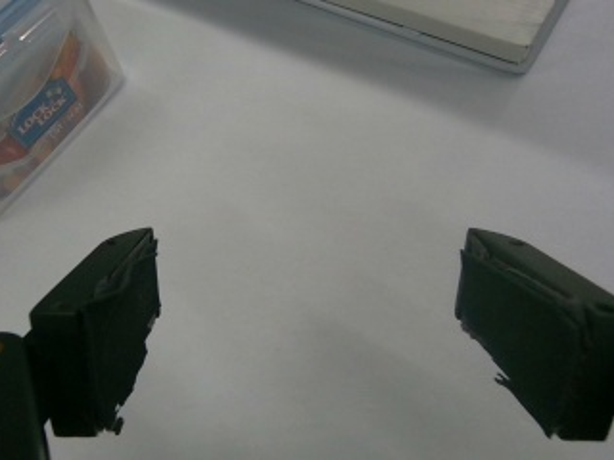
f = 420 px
What is the depth value of the spot at pixel <421, 204>?
Answer:
Estimated at 7.3 in.
Estimate the true distance between the spot at pixel <292, 73> and the spot at pixel <192, 309>.
Answer:
About 5.2 in apart.
Say whether the spot at pixel <430, 280> is located less than 3 in from the camera that shot this.
Answer:
no
From this vantage point, how far off is the spot at pixel <4, 169>?
Answer:
Around 6.9 in.
How far from the camera would you say the spot at pixel <192, 309> is?
Answer:
About 6.5 in.
How far from the camera would you say the spot at pixel <317, 156> is?
Answer:
The spot at pixel <317, 156> sits about 7.8 in away.
Between the spot at pixel <317, 156> and the spot at pixel <4, 169>, what's the distance?
Answer:
5.6 in
Identify whichever of the spot at pixel <210, 411> and the spot at pixel <292, 73> lies farther from the camera.
Answer:
The spot at pixel <292, 73>, I'd say.
